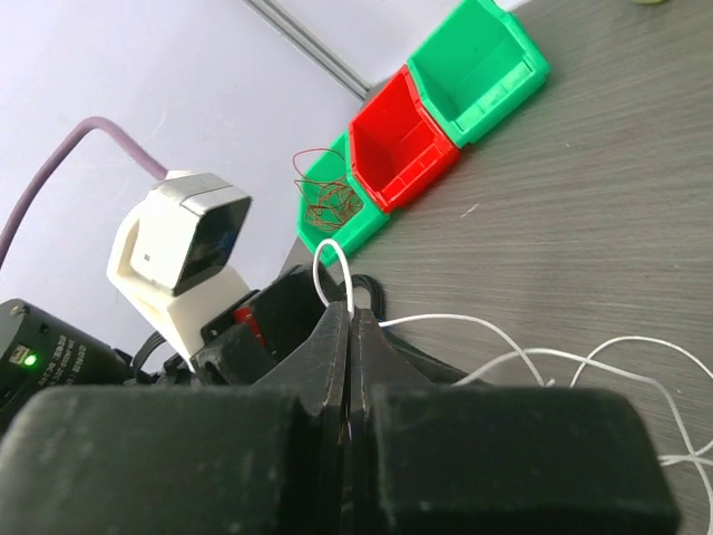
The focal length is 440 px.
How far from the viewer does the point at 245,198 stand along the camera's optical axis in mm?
194

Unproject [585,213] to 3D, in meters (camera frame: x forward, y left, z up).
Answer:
(0.351, -0.184, 0.043)

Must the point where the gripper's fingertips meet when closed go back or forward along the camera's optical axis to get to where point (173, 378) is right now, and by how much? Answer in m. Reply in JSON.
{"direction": "forward", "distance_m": 0.076}

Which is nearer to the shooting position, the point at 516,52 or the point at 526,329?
the point at 526,329

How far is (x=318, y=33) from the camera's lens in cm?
86.5

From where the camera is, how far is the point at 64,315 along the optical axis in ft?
2.255

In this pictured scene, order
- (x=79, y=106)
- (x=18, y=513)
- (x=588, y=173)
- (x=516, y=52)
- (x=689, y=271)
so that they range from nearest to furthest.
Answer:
(x=18, y=513), (x=689, y=271), (x=588, y=173), (x=516, y=52), (x=79, y=106)

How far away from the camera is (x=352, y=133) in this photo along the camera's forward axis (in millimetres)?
619

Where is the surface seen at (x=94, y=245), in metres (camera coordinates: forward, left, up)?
(0.706, 0.431, 0.035)

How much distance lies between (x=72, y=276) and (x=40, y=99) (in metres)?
0.276

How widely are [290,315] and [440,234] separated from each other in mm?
305

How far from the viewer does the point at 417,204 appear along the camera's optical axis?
554mm

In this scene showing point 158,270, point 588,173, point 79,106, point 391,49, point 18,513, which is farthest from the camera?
point 391,49

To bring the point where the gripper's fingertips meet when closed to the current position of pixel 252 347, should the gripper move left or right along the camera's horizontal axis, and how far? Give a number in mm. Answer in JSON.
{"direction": "left", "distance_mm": 38}

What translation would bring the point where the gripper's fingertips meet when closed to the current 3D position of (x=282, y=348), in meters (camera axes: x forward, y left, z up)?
(0.055, 0.033, -0.020)

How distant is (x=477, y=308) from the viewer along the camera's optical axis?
1.293 ft

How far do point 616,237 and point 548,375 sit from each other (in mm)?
113

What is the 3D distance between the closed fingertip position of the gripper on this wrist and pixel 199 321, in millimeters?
78

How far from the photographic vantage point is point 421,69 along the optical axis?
57.2 centimetres

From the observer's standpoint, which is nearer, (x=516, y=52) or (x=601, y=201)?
(x=601, y=201)

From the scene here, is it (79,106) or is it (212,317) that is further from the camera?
(79,106)

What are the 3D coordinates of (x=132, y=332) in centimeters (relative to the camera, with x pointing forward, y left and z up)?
(74.0, 38.6, -11.2)

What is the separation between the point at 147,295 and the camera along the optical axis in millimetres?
180

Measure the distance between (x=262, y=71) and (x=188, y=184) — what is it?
758 millimetres

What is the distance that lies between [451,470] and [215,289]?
0.187 metres

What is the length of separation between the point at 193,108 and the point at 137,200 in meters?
0.192

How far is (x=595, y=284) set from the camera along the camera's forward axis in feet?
1.036
